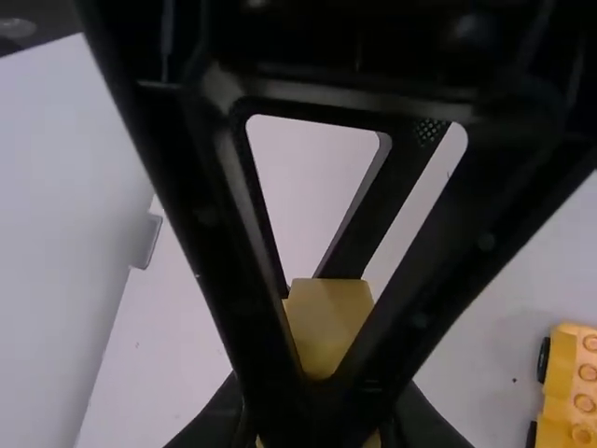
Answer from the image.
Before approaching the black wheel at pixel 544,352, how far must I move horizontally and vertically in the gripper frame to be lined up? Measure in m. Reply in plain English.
Move 0.137 m to the right and 0.084 m down.
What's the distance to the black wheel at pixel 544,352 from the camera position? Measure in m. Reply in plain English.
Roughly 0.209 m from the viewpoint.
